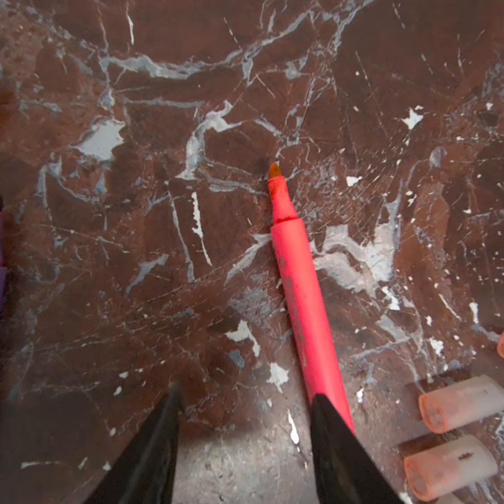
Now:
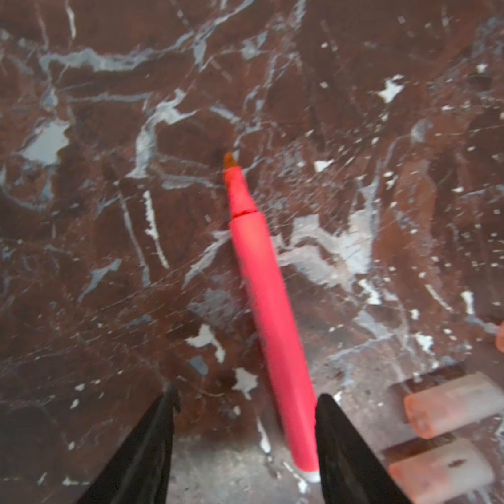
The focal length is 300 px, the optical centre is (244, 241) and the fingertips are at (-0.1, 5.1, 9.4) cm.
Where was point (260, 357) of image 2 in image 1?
[293, 354]
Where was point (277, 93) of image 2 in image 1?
[315, 112]
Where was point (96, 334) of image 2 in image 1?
[141, 324]
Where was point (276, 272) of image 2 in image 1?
[313, 275]
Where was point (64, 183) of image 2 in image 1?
[117, 179]
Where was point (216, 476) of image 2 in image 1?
[249, 464]
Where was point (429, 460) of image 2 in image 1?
[441, 453]
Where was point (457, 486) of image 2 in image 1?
[466, 477]
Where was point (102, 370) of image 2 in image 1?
[145, 359]
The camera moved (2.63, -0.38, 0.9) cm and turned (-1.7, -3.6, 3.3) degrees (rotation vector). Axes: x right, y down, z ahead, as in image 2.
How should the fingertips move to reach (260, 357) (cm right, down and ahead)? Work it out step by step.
Match in image 1: (293, 354)
Lens distortion: small
Without the rotation = (293, 354) rotated by (1.7, 3.6, -3.3) degrees = (318, 342)
Parallax in x = 318 - 260 = 58 px
Pixels from centre = 318 - 244 = 74 px
Depth = (focal length × move right - pixels from centre × move ahead) / parallax = (300 × 2.63 - 74 × 0.9) / 58 = (789 - 66.6) / 58 = 722.4 / 58 = 12.5 cm
Right of the camera ≈ 0.7 cm
Down from the camera ≈ 4.5 cm
Offset = (right, down, depth) - fingertips = (0.7, 4.5, 12.5) - (-0.1, 5.1, 9.4) = (0.8, -0.6, 3.1) cm
Between the fingers? no
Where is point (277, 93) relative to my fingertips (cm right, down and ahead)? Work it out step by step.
Match in image 1: (315, 112)
Lens distortion: small
Without the rotation = (315, 112) rotated by (1.7, 3.6, -3.3) degrees = (328, 95)
Parallax in x = 328 - 277 = 51 px
Pixels from centre = 328 - 244 = 84 px
Depth = (focal length × move right - pixels from centre × move ahead) / parallax = (300 × 2.63 - 84 × 0.9) / 51 = (789 - 75.6) / 51 = 713.4 / 51 = 14.0 cm
Right of the camera ≈ 1.5 cm
Down from the camera ≈ -6.5 cm
Offset = (right, down, depth) - fingertips = (1.5, -6.5, 14.0) - (-0.1, 5.1, 9.4) = (1.6, -11.6, 4.6) cm
Between the fingers? no
